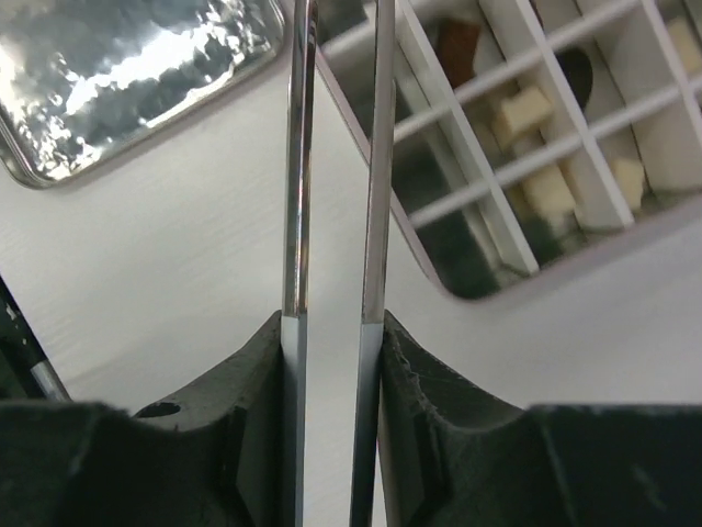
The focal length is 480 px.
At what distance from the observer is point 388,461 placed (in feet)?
0.327

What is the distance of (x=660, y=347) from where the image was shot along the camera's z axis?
276 mm

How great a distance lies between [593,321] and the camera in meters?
0.276

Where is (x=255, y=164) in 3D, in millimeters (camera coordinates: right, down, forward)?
(-56, -57, 273)

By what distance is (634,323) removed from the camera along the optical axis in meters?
0.275

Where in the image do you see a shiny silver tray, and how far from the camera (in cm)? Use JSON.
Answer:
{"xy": [93, 66], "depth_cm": 26.9}

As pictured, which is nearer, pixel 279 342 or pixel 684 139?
pixel 279 342

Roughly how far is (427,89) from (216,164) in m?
0.125

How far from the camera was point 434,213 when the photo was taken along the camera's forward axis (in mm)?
223

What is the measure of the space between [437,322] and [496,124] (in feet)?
0.373

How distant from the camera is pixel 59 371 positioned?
0.966ft

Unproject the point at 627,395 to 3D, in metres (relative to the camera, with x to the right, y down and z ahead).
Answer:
(0.162, 0.077, 0.280)

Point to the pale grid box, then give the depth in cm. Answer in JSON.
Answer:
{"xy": [627, 220], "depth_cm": 21.8}

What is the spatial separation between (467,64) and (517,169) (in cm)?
6.6

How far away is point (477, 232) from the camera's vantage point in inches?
10.63

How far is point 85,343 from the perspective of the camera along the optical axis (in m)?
0.291

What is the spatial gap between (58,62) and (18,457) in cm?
30.9

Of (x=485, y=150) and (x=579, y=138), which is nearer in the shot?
(x=579, y=138)
